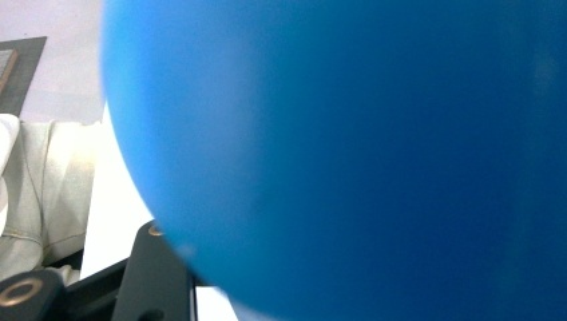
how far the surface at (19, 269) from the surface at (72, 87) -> 46.9 in.
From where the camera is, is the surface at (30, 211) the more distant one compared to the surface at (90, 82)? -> No.
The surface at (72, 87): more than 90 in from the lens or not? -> No.
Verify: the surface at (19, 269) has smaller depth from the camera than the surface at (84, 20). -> Yes.
